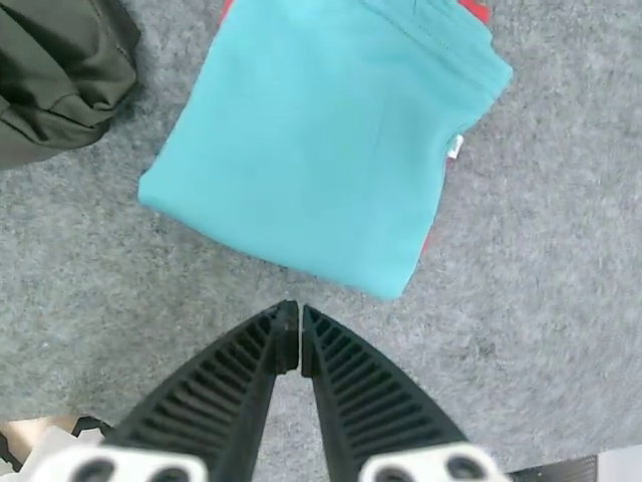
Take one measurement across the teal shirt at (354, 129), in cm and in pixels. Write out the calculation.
True size ≈ 13.7 cm
Opposite edges: (208, 56), (444, 175)
Size in the image = √((444 − 208)² + (175 − 56)²) = 264 px
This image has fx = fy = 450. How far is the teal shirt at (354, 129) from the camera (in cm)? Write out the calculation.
Depth = focal length × true size / size in the image = 450 × 13.7 / 264 = 23.4 cm
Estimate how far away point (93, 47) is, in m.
0.235
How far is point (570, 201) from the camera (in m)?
0.329
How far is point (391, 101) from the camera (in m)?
0.238
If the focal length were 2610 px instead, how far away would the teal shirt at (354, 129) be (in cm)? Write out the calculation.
Depth = focal length × true size / size in the image = 2610 × 13.7 / 264 = 135.4 cm
